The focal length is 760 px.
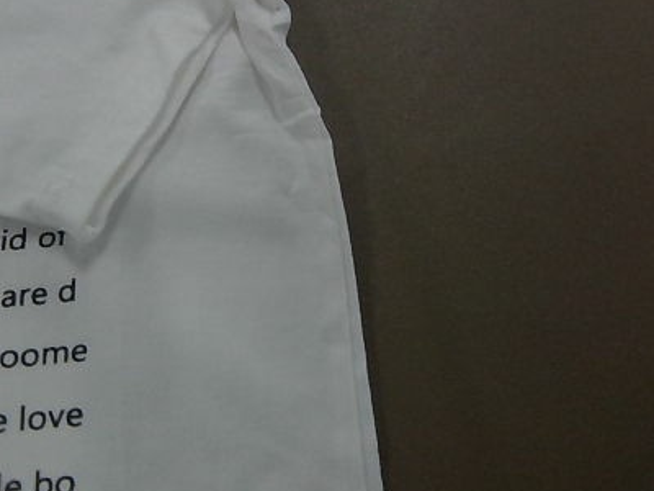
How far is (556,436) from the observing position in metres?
0.271

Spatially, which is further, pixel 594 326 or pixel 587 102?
pixel 587 102

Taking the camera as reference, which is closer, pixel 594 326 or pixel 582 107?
pixel 594 326

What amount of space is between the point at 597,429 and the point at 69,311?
194 mm

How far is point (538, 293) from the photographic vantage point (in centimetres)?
28.5

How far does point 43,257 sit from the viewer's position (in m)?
0.288

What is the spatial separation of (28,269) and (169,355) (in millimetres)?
65

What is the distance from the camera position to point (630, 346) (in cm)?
27.9

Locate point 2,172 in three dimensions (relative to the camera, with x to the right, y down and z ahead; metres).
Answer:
(-0.128, -0.029, 0.293)

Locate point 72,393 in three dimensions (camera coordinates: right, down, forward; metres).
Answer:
(-0.092, 0.053, 0.274)

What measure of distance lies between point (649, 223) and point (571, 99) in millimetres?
58

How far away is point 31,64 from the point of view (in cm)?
30.8

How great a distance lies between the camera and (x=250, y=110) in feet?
0.994

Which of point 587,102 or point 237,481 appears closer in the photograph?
point 237,481

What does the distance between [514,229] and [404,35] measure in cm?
9.5

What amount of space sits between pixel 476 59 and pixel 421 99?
30 mm

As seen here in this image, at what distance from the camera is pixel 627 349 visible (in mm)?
279

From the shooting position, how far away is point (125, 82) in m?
0.305

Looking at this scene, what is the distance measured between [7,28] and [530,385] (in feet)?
0.837

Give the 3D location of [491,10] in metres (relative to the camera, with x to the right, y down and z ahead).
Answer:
(0.070, -0.101, 0.320)

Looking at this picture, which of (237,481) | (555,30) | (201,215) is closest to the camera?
(237,481)

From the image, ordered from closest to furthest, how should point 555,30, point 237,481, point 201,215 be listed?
point 237,481, point 201,215, point 555,30

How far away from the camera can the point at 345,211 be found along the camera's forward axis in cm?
29.6
